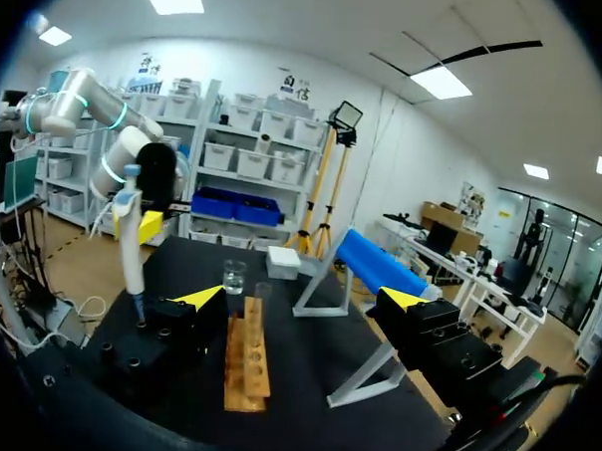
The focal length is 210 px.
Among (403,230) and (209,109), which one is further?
(403,230)

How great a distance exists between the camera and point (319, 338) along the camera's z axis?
470mm

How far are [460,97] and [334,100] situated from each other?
1.699 m

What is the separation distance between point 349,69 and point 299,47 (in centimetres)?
72.7

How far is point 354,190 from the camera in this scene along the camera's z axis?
2.710 meters

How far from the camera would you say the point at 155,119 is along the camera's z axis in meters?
1.474

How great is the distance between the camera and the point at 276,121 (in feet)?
5.883

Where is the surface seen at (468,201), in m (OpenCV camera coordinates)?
(3.550, -0.461, 3.388)

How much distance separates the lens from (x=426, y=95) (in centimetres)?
207.7

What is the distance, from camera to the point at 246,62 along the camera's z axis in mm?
1895

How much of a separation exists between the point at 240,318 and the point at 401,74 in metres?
2.818

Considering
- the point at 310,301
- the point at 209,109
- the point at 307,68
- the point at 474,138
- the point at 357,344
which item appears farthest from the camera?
the point at 474,138

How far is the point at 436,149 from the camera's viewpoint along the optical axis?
9.403ft

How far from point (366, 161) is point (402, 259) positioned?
1.482 metres

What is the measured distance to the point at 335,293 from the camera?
2.283 feet

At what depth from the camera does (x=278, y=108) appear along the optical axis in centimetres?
217.5

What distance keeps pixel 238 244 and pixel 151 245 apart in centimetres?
104.5

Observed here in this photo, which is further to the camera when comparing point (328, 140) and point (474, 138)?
point (474, 138)

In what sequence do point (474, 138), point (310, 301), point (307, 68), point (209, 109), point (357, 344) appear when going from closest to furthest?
point (357, 344) < point (310, 301) < point (209, 109) < point (307, 68) < point (474, 138)

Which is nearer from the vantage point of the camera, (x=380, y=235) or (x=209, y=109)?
(x=209, y=109)

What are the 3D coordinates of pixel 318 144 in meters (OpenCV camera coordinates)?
(0.172, -0.798, 1.973)

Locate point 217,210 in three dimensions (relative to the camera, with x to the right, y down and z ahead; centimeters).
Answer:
(-76.3, -13.2, 182.5)

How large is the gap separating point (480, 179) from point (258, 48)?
5005mm
